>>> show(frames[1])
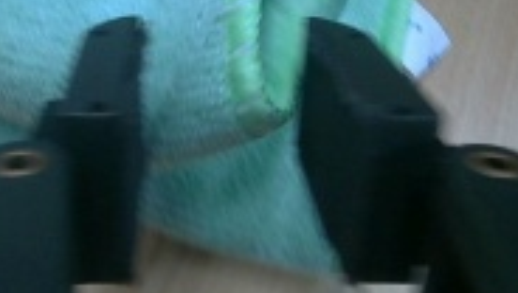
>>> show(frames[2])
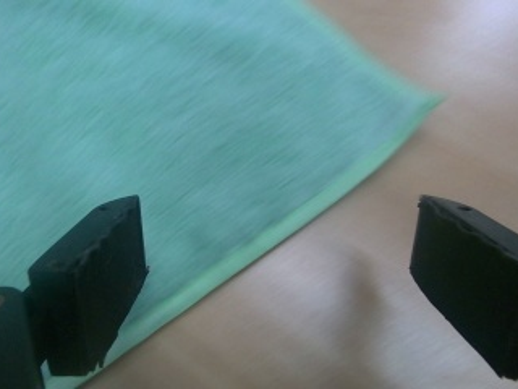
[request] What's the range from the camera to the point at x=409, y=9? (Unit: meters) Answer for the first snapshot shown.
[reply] Roughly 0.153 m from the viewpoint.
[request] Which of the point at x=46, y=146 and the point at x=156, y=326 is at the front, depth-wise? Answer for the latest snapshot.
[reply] Looks like the point at x=156, y=326.
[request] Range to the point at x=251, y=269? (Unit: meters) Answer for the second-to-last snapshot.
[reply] 0.137 m from the camera.
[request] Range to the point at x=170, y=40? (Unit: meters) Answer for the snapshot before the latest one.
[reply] 0.099 m from the camera.
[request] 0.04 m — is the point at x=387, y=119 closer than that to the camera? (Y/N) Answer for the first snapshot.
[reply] N
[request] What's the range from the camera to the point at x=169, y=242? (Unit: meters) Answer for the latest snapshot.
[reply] Looks like 0.122 m.
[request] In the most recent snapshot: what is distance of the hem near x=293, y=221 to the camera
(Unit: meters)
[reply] 0.127 m or so.
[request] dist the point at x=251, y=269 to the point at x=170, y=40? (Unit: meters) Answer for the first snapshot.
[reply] About 0.059 m, straight-line.
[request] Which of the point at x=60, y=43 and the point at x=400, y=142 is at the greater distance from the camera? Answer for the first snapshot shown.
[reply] Farther: the point at x=60, y=43
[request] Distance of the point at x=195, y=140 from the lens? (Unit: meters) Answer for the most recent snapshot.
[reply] It's 0.139 m away.
